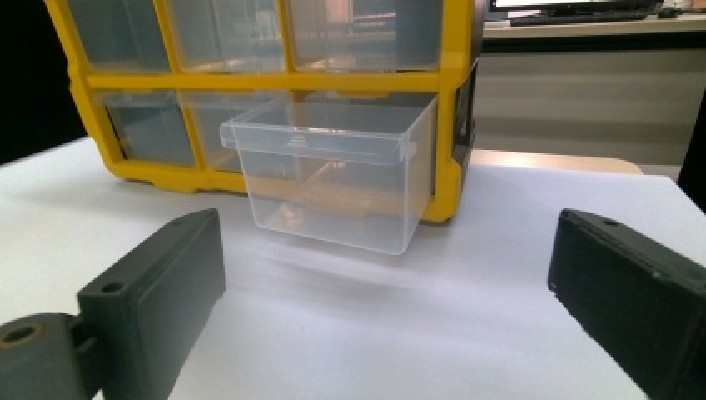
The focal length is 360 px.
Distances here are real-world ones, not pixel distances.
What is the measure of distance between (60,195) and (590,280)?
1.610 feet

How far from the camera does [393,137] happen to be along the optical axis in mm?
182

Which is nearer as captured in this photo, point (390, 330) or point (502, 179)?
point (390, 330)

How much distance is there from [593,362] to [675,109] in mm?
1368

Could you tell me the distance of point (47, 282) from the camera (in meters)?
0.260

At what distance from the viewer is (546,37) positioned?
3.860ft

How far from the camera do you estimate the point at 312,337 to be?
0.201 m

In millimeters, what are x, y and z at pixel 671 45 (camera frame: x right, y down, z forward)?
(954, -459, 1076)

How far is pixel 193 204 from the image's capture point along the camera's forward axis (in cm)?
35.7

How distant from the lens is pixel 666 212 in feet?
0.929

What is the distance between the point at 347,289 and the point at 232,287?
3.07 inches

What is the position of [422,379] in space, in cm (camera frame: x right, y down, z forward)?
(3.3, 8.7, 17.4)

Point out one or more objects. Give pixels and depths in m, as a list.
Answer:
- drawer (328,172): 0.213 m

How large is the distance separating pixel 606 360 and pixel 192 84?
0.353 m

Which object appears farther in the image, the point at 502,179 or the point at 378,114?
the point at 502,179

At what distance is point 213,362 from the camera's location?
191mm

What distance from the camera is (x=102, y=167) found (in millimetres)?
468

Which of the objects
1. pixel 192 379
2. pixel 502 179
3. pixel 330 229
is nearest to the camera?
pixel 192 379
